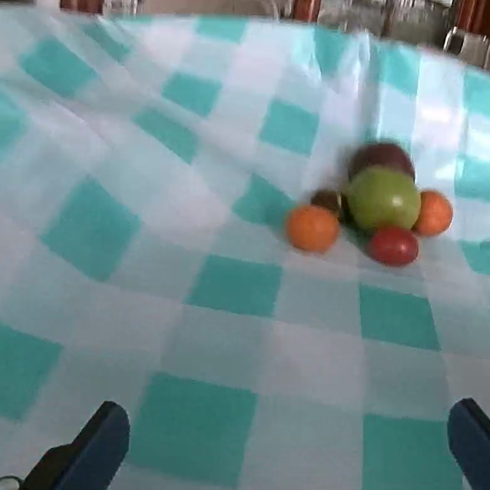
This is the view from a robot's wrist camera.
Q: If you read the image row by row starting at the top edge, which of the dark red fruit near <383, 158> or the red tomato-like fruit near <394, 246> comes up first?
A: the dark red fruit
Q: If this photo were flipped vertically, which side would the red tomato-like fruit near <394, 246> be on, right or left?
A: right
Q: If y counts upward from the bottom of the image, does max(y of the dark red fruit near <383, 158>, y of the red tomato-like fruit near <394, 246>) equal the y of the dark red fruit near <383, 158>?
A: yes
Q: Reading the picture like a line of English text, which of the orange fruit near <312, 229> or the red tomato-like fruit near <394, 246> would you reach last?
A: the red tomato-like fruit
